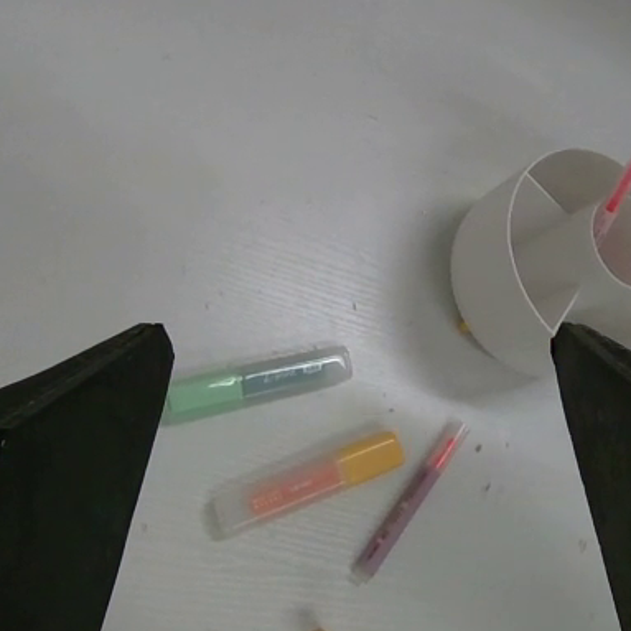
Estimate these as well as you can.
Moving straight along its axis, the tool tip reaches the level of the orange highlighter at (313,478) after 2.4in.
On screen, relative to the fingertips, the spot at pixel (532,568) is lower.
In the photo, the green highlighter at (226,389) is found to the left of the gripper.
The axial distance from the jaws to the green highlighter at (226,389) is 3.8in.
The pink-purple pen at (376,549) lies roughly 11.3in from the fingertips.
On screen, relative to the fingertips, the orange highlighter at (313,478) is lower.
